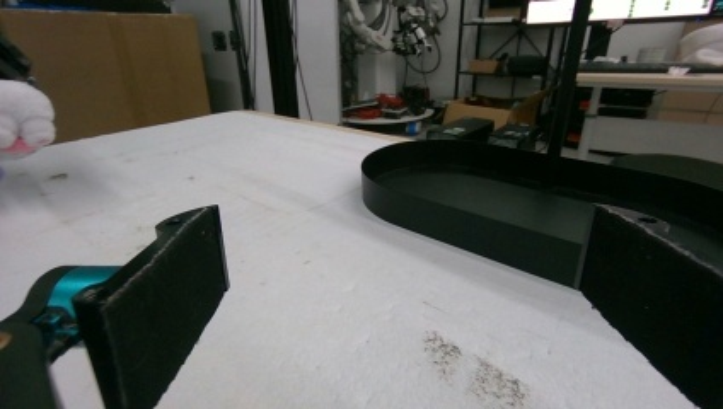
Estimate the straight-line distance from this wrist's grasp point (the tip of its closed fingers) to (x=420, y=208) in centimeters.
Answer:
16.1

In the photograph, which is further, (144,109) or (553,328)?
(144,109)

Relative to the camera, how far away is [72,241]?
0.284 meters

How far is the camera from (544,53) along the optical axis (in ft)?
9.859

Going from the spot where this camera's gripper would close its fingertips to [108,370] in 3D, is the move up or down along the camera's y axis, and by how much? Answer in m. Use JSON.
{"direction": "down", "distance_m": 0.018}

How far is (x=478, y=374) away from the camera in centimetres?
16.5

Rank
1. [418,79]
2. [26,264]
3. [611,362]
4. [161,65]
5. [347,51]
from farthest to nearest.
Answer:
[418,79] > [347,51] > [161,65] > [26,264] > [611,362]

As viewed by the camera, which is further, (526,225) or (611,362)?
(526,225)

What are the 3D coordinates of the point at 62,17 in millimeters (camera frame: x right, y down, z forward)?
(-1228, -766, 1514)

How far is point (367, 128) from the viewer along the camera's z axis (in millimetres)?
3284

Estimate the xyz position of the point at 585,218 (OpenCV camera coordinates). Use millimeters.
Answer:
(179, 12, 293)

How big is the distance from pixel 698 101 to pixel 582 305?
1918mm

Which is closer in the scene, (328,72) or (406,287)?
(406,287)

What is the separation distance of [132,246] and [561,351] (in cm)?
28.8

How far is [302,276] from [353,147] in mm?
286

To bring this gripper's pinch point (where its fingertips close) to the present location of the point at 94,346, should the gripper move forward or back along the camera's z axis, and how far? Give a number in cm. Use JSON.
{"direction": "back", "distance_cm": 6.0}

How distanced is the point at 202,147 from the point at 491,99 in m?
2.936

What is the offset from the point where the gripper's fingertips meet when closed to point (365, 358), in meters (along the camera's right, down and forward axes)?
(-0.007, 0.067, 0.063)

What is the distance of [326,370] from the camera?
17.0 cm

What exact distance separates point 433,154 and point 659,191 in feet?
0.652

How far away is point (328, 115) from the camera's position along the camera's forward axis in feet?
9.061

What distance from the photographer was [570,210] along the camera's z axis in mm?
306

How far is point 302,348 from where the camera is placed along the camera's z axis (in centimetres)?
18.3

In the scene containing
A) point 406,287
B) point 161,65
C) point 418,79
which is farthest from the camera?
point 418,79

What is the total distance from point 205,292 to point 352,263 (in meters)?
0.170

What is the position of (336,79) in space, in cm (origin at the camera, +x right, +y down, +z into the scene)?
(-17.7, -91.0, 270.0)

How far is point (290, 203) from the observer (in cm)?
33.8
